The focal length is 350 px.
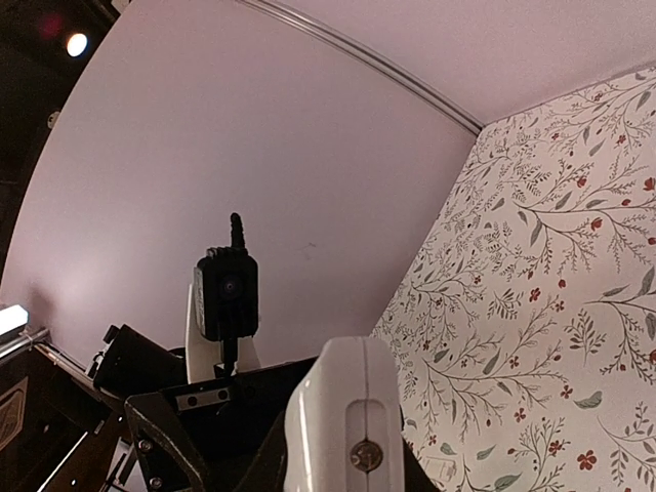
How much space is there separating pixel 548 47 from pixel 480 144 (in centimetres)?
30.3

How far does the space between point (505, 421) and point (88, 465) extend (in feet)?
19.213

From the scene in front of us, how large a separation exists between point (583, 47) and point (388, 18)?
361 millimetres

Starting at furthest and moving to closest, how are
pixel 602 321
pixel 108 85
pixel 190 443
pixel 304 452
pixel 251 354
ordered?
1. pixel 108 85
2. pixel 602 321
3. pixel 251 354
4. pixel 190 443
5. pixel 304 452

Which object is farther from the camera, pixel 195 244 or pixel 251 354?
pixel 195 244

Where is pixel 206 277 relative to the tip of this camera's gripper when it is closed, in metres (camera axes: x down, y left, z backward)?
(-0.035, 0.069, -0.092)

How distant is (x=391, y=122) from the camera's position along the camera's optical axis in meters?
0.758

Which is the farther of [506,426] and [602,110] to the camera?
[602,110]

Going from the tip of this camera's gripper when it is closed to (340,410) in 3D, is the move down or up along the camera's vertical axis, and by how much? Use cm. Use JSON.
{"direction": "up", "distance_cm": 2.6}

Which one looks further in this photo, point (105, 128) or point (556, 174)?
point (105, 128)

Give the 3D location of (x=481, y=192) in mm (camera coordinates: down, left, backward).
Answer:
(-95, -273, -586)

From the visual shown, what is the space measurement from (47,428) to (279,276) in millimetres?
5540

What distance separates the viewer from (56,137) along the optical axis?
26.13 inches

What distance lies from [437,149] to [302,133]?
313mm

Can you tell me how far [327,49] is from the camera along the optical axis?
0.726m

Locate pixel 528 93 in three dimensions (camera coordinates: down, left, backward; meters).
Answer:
(-0.278, -0.366, -0.533)

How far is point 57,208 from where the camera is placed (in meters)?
0.682

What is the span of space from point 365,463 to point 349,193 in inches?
28.72

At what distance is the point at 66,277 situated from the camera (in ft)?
2.299

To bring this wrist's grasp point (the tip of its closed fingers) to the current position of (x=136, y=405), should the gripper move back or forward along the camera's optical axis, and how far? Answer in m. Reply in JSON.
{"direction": "forward", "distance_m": 0.048}

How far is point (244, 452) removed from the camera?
180 millimetres

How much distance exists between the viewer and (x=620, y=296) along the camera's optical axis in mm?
229

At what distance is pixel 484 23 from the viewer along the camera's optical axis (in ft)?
1.437

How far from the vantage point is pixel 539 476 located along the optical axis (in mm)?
210

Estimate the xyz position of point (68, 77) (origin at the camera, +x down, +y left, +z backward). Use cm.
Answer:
(-120.6, 188.2, -183.2)

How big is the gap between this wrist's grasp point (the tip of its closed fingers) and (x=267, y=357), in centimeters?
72.9

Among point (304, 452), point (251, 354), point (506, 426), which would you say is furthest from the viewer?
point (506, 426)
